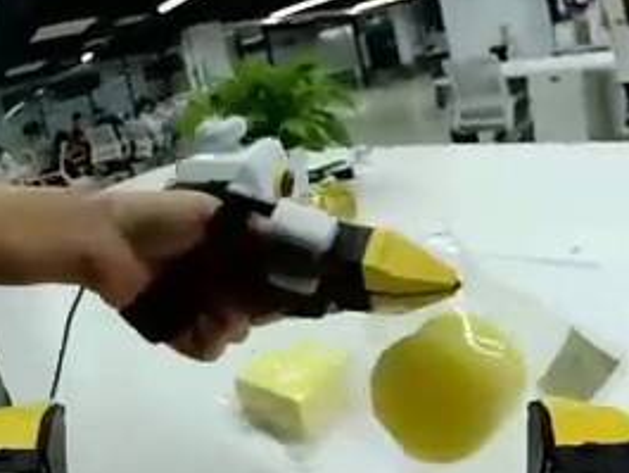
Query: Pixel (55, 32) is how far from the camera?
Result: Pixel (55, 32) has a depth from the camera of 481.5 cm.
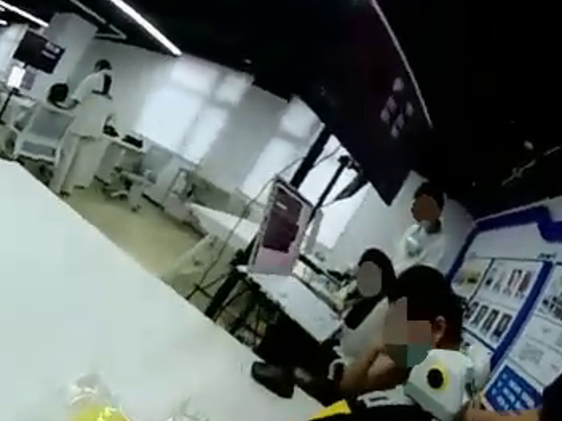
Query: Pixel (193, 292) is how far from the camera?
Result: Pixel (193, 292) has a depth from the camera of 283.3 cm.
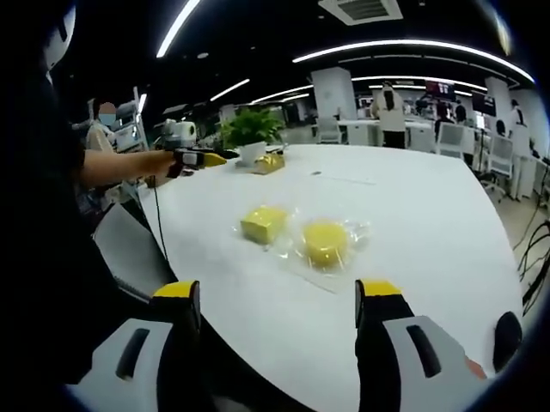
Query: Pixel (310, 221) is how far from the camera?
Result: Pixel (310, 221) has a depth from the camera of 41.5 cm.
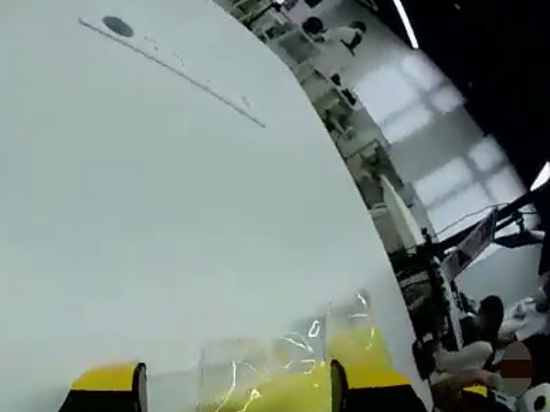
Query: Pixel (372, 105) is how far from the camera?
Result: Pixel (372, 105) has a depth from the camera of 489.6 cm.
